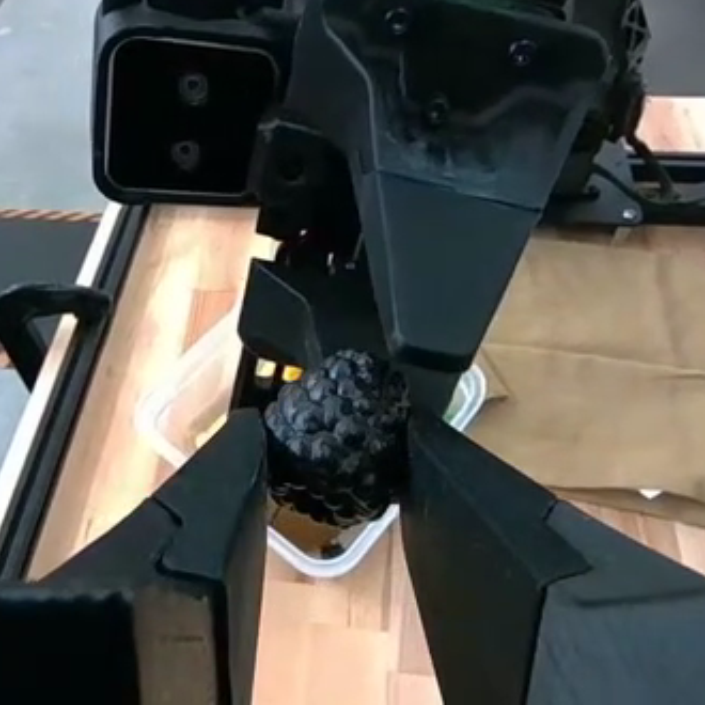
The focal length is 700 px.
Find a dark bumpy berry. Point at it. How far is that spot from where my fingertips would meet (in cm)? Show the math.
Where the fingertips would meet: pixel (344, 447), depth ≈ 11.0 cm
Dark bumpy berry: pixel (340, 413), depth ≈ 10.3 cm
Forward = object depth - fingertip depth = 10.3 - 11.0 = -0.7 cm
Right of the fingertips ≈ -0.1 cm
Down from the fingertips ≈ -0.6 cm
Distance = √(forward² + right² + down²) = √((-0.7)² + (-0.1)² + (-0.6)²) = 0.9 cm
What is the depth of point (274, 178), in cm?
17.5
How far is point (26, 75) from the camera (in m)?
2.397
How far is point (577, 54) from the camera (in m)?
0.141
